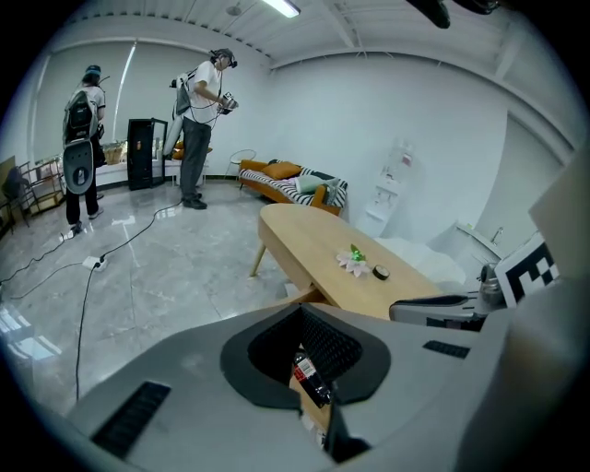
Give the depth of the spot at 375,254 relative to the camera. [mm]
531 mm
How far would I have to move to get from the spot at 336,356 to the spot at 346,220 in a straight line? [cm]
194.8 cm
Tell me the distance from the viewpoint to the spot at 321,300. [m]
0.400 m
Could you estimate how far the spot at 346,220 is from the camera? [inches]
74.1 in
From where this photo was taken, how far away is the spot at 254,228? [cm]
131.9 cm
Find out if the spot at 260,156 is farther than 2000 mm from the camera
Yes
